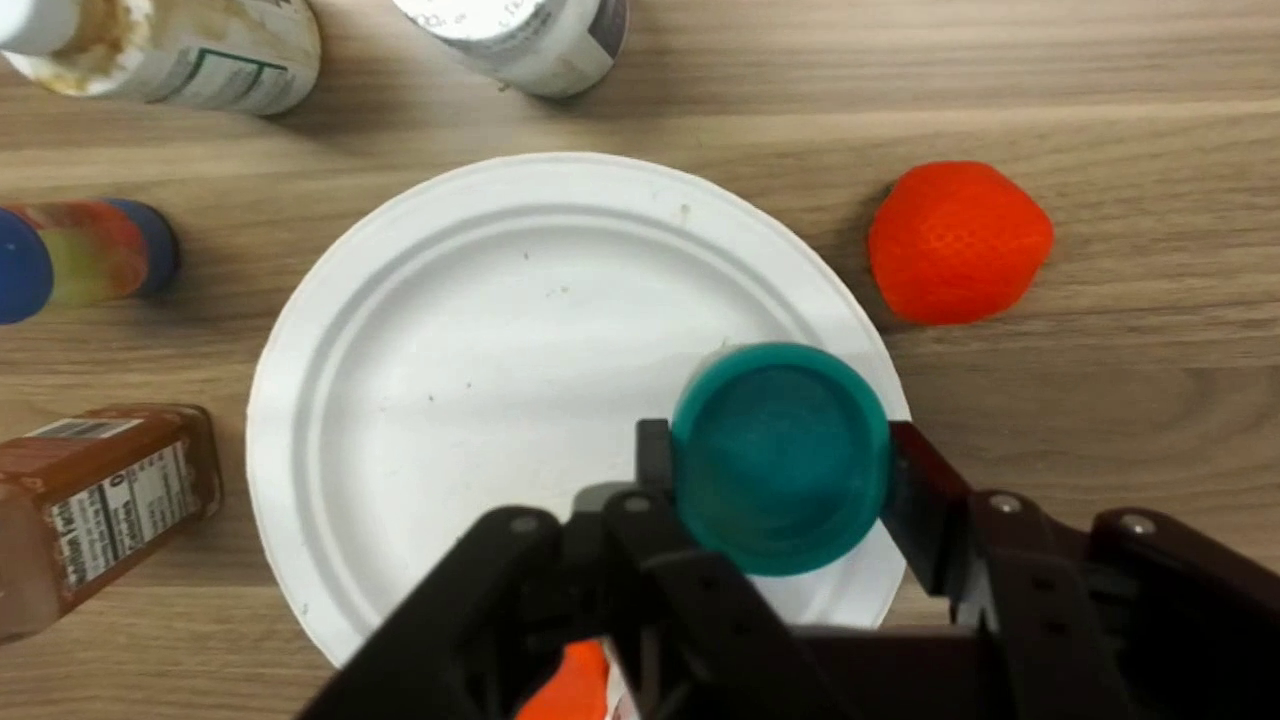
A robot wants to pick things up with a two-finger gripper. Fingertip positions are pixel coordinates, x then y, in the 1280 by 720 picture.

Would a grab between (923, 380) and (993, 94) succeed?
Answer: Yes

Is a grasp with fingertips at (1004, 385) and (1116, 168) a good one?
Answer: No

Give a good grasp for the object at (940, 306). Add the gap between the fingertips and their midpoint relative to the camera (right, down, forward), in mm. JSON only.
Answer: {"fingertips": [[890, 348], [985, 125]], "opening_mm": 67, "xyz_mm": [85, -36, 213]}

